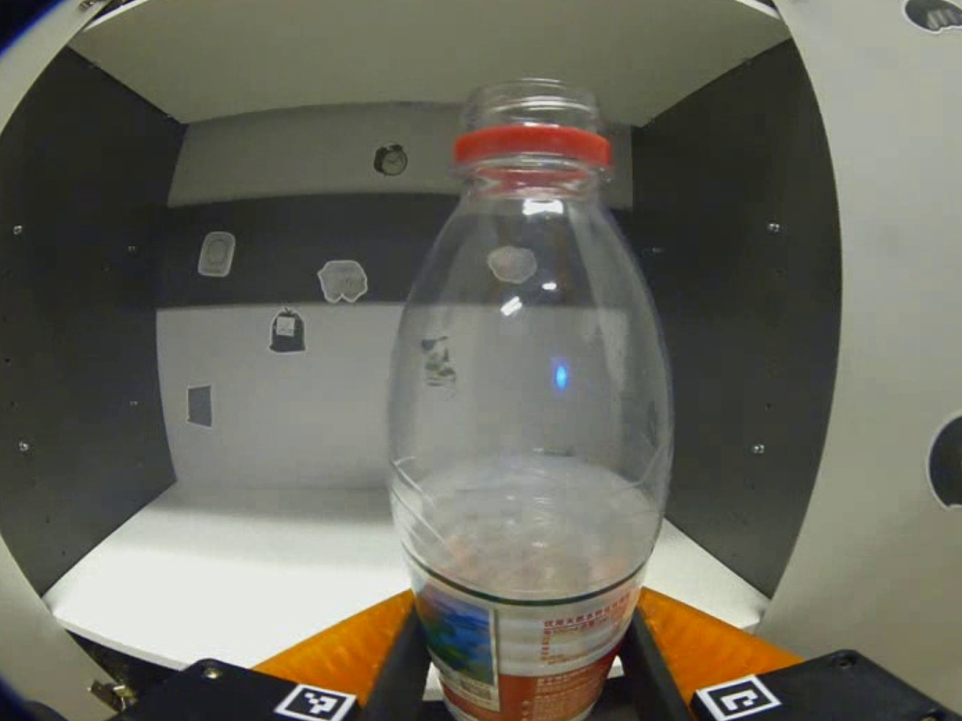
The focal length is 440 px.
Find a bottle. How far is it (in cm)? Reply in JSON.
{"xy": [529, 424], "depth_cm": 7.4}
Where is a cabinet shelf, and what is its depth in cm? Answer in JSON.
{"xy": [218, 562], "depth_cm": 24.2}
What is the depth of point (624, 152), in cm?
41.5
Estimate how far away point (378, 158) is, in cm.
37.1
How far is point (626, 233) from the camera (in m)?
0.436
